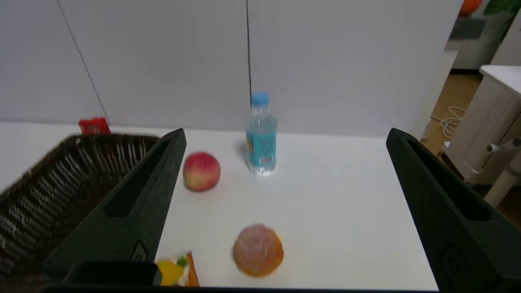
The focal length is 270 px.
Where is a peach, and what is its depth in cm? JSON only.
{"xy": [201, 169], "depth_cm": 50.7}
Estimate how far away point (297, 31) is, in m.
0.548
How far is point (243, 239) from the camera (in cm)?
38.8
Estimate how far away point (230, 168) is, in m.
0.596
